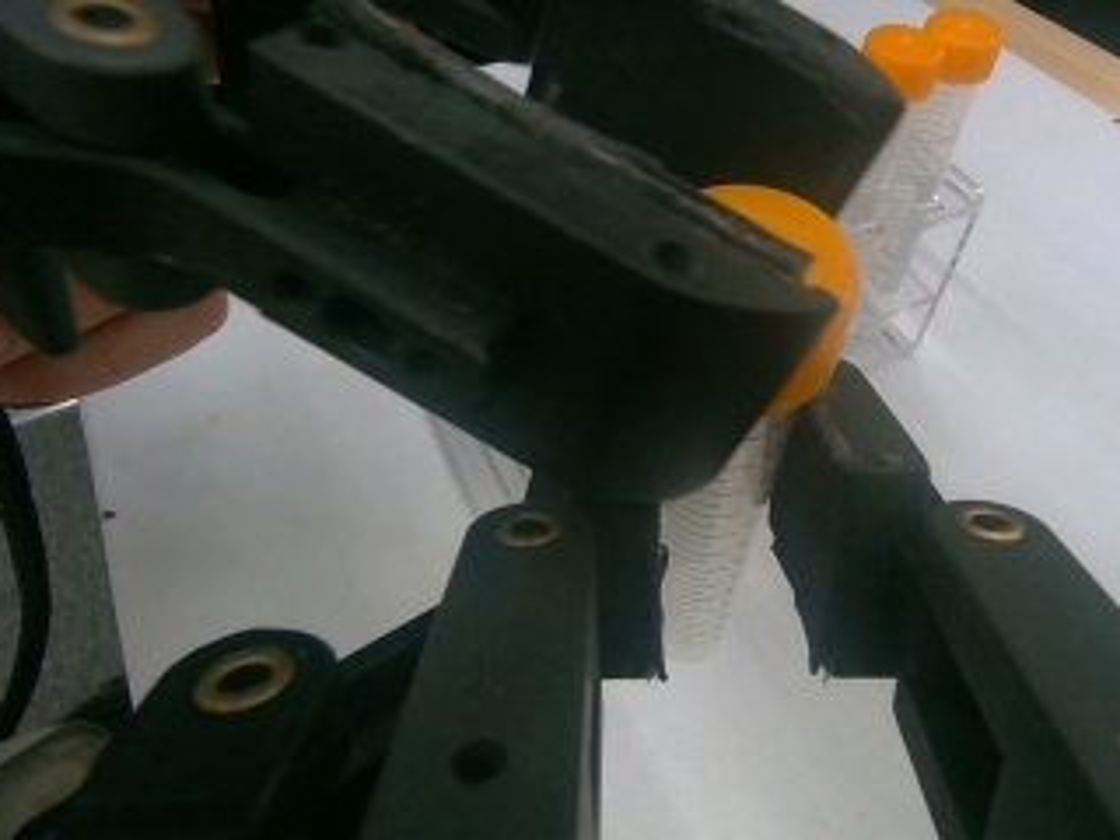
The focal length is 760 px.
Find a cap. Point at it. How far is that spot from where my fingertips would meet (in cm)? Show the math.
Where the fingertips would meet: pixel (721, 464), depth ≈ 11.2 cm
Cap: pixel (901, 47), depth ≈ 19.0 cm
Ahead = object depth - fingertip depth = 19.0 - 11.2 = 7.8 cm
Right of the fingertips ≈ 5.2 cm
Down from the fingertips ≈ -10.0 cm
Total distance = sqrt(ahead^2 + right^2 + down^2) = sqrt(7.8^2 + 5.2^2 + (-10.0)^2) = 13.7 cm
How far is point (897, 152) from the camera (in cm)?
22.5
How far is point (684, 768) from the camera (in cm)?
19.7
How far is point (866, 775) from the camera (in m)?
0.198
